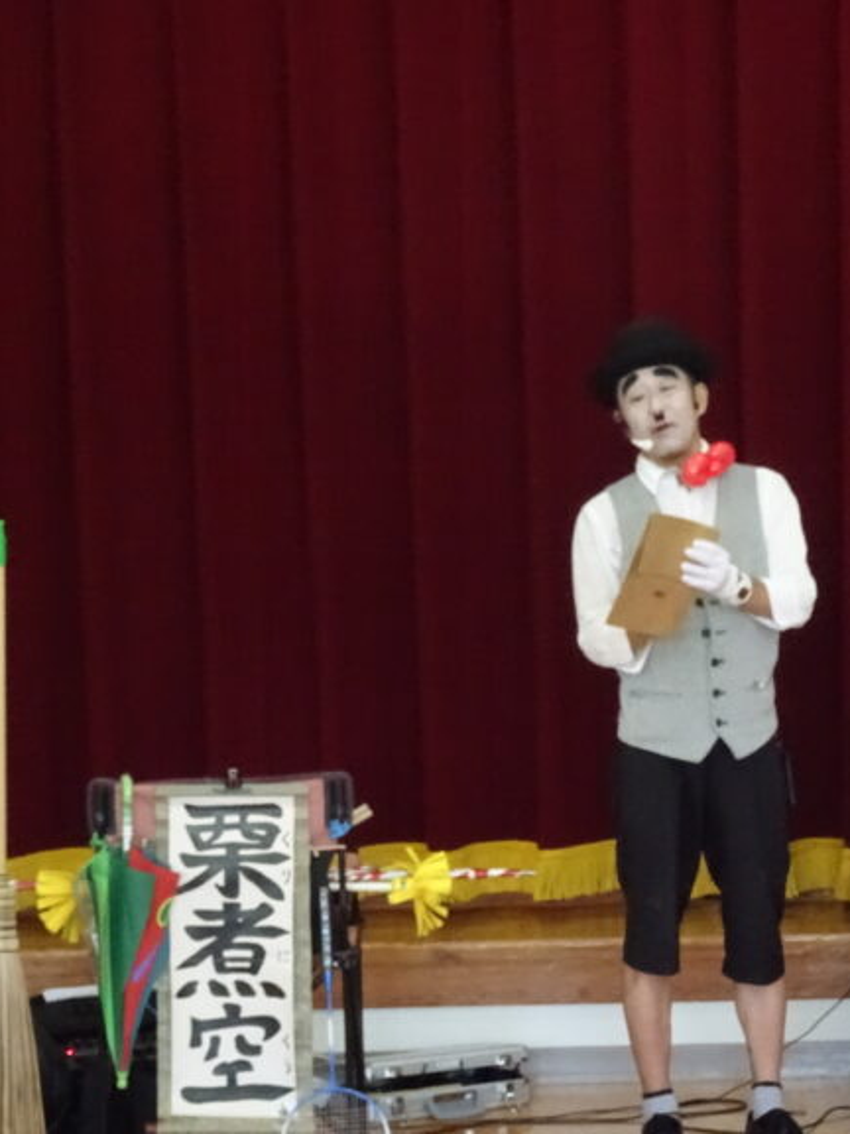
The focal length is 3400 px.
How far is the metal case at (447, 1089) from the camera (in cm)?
767.0
